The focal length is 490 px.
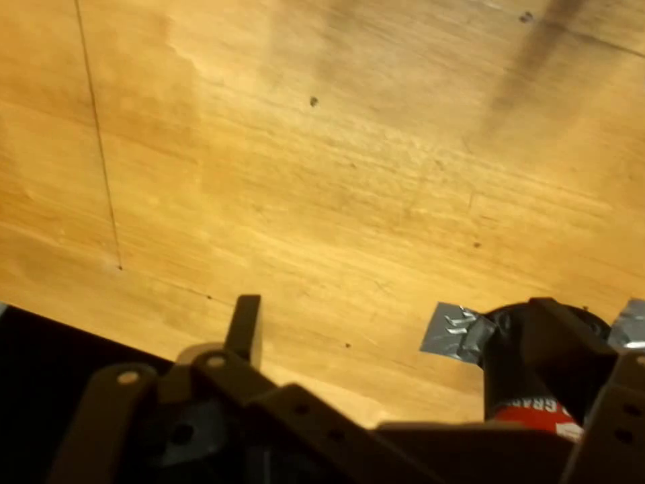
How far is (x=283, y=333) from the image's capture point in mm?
461

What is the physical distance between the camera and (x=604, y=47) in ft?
0.755

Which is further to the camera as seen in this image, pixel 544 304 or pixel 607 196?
pixel 607 196

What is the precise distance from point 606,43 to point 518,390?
214 millimetres

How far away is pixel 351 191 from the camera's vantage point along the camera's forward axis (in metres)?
0.324

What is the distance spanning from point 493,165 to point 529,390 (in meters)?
0.152

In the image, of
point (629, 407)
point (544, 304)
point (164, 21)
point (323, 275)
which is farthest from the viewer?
point (323, 275)

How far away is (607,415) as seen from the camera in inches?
3.64

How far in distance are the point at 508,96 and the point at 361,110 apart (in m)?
0.076

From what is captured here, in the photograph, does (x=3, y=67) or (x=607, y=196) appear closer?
(x=607, y=196)

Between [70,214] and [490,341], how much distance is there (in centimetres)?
35.9

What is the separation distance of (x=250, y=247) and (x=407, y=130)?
163mm

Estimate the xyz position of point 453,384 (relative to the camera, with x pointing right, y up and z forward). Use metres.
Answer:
(0.120, -0.130, 0.457)

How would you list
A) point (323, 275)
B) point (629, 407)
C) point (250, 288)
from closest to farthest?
point (629, 407), point (323, 275), point (250, 288)

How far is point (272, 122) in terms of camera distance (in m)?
0.298

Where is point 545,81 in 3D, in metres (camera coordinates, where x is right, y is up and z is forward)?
(0.109, 0.078, 0.246)

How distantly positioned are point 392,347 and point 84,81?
317 millimetres

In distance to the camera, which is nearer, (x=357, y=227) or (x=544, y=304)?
(x=544, y=304)

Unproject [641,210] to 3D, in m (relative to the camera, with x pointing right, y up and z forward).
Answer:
(0.180, 0.018, 0.287)

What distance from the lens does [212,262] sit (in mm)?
413

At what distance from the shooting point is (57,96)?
32.0 centimetres

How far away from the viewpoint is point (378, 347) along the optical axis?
0.443 m

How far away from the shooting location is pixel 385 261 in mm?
364
